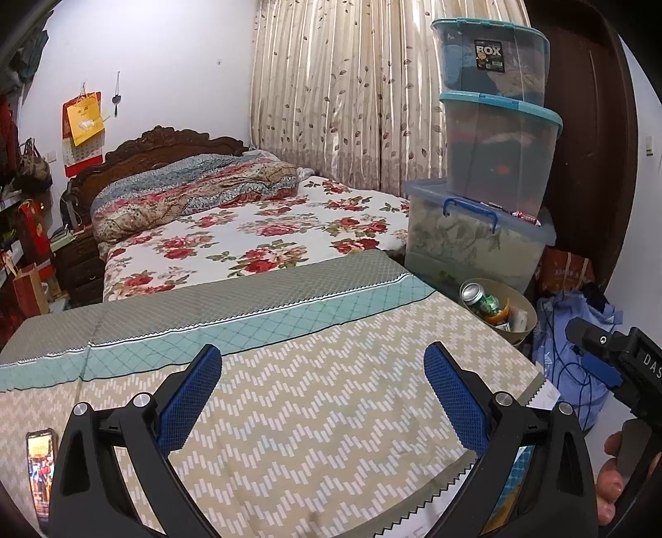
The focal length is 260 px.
**Compute the depth of the surface at (160, 342) in camera coordinates. Roughly is fine.**
about 0.34 m

**Would you say the surface at (384, 421) is behind the surface at (479, 275), depth-wise, from the camera's view? True or false?**
false

**What distance separates the surface at (479, 275) from the surface at (384, 421)? Roughly is fine.**
about 0.52 m

**Say the depth of the surface at (181, 470). Roughly is fine.**
about 0.18 m

**Distance of the surface at (526, 213) relative to the surface at (181, 470)? Roughly is fine.**
about 0.85 m

**how far away is the surface at (526, 213) from the camera in this shot
Roughly is fine.**
about 0.50 m

